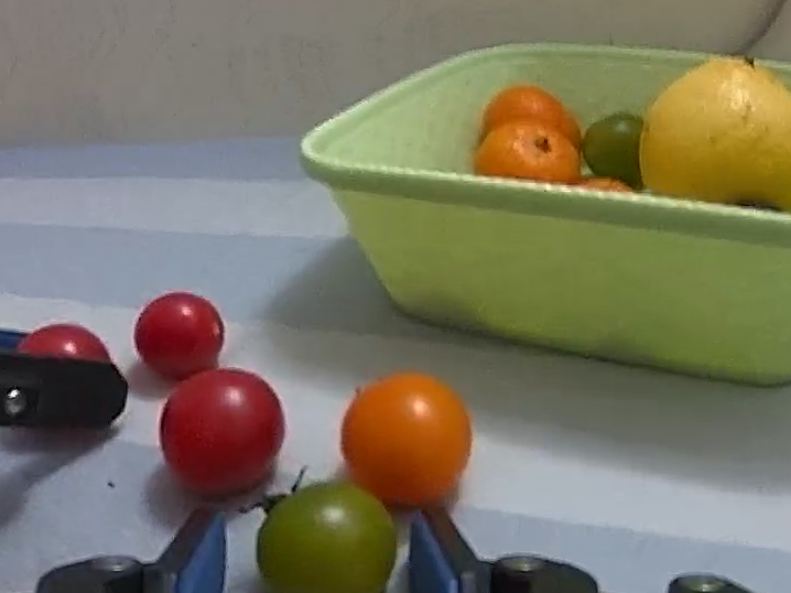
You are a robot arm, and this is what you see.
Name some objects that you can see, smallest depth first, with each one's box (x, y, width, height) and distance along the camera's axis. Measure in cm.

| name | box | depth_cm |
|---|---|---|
| orange tomato | [340, 373, 133, 134] | 17.7 |
| orange tomato | [474, 120, 108, 64] | 27.6 |
| green tomato | [583, 111, 59, 79] | 30.7 |
| orange tomato | [480, 84, 103, 61] | 30.8 |

